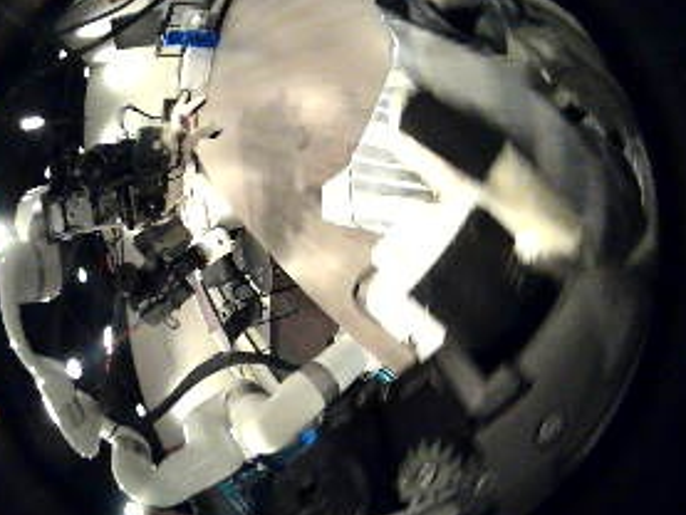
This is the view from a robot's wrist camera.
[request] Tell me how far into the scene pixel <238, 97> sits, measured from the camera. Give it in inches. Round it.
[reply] 12 inches
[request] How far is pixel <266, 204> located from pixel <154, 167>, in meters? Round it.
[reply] 0.27 meters
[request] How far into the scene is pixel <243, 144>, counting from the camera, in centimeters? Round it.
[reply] 36 centimeters
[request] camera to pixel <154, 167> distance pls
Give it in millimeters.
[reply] 100 millimeters
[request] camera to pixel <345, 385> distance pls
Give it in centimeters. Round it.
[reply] 34 centimeters
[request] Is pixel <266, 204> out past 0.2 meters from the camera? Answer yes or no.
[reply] Yes
